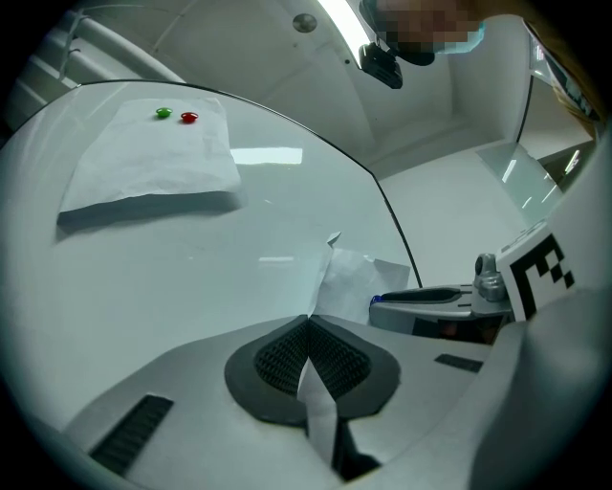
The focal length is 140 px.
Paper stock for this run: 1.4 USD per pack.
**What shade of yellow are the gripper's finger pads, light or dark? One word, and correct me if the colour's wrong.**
Black

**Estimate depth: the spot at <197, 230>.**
110 mm

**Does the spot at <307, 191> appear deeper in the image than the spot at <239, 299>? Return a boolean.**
True

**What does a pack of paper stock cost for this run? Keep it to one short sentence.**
A pack costs 1.4 USD.

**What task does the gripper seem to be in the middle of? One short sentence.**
It seems to be handling or tearing paper, with a white piece held in its jaws.

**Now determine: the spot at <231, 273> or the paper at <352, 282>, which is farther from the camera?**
The paper at <352, 282>

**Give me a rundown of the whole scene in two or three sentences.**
A gripper with dark textured pads is over a glossy white table, holding a thin white piece. A white sheet with a green and a red candy-like item lies at the upper left, and more crumpled white paper sits near a second gripper-like device with a black and white marker on the right. A person with a blurred face is at the top right.

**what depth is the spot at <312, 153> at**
300 mm

